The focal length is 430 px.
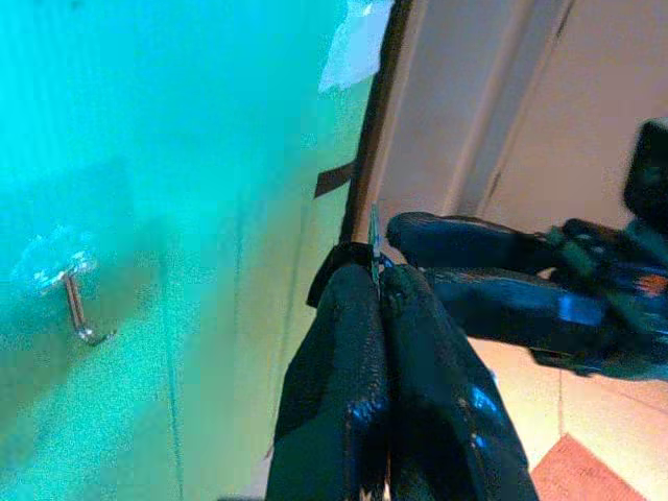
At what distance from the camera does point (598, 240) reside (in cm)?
16.7

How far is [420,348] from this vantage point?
6.7 centimetres

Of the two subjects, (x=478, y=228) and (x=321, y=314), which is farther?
(x=478, y=228)

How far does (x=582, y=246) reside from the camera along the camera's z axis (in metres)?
0.165

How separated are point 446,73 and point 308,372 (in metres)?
0.953

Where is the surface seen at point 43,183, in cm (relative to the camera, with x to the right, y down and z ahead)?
(-7.7, -1.7, 11.0)

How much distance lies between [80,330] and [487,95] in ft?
3.076

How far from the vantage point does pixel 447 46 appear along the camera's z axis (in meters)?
0.875

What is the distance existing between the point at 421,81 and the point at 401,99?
2.32 inches

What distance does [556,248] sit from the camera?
0.178 meters

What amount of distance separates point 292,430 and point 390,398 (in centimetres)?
1.5

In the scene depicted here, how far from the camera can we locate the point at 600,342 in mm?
143

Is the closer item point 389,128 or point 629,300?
point 629,300

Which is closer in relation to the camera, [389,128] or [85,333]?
[85,333]

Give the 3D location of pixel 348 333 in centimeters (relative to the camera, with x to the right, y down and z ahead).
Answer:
(0.2, 1.4, 6.9)

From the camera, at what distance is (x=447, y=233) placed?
0.175 metres

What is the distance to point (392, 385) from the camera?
6.5 cm

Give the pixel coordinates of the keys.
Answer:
[374,235]
